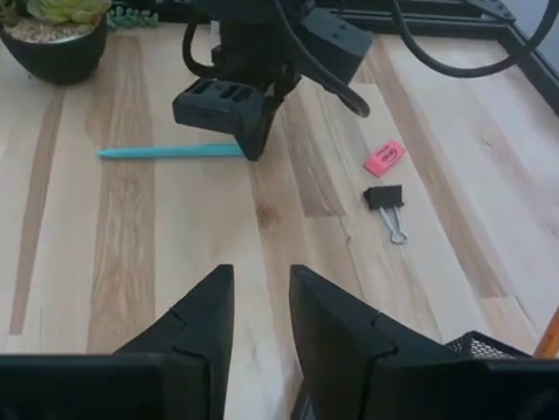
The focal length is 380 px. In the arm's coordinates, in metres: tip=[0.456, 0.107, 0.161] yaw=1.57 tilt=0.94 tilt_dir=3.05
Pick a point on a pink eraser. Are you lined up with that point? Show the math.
Pink eraser: pixel (390, 153)
Spot straight below the gripper: (209, 382)
Offset right in the image ≈ 0.180 m
Offset up in the image ≈ 0.218 m
Image right, in the arm's axes = (cos(yaw), sin(yaw)) = (cos(1.57), sin(1.57)) = (0.001, 1.000)
Image up, in the arm's axes = (-sin(yaw), cos(yaw)) = (-1.000, 0.001)
Move = offset right · image right + offset up · image up = 0.180 · (0.001, 1.000) + 0.218 · (-1.000, 0.001) = (-0.218, 0.180) m
New position = tip + move = (0.456, 0.107) + (-0.218, 0.180) = (0.238, 0.287) m
Distance to move = √((-0.218)² + 0.180²) = 0.283 m
Lined up (within 0.02 m)? 0.283 ≥ 0.02, so no
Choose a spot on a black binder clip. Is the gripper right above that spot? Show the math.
Black binder clip: pixel (384, 200)
Spot straight below the gripper: (209, 382)
Offset right in the image ≈ 0.157 m
Offset up in the image ≈ 0.156 m
Image right, in the arm's axes = (cos(yaw), sin(yaw)) = (cos(1.57), sin(1.57)) = (0.001, 1.000)
Image up, in the arm's axes = (-sin(yaw), cos(yaw)) = (-1.000, 0.001)
Move = offset right · image right + offset up · image up = 0.157 · (0.001, 1.000) + 0.156 · (-1.000, 0.001) = (-0.156, 0.157) m
New position = tip + move = (0.456, 0.107) + (-0.156, 0.157) = (0.300, 0.264) m
Distance to move = √((-0.156)² + 0.157²) = 0.221 m
Lined up (within 0.02 m)? 0.221 ≥ 0.02, so no
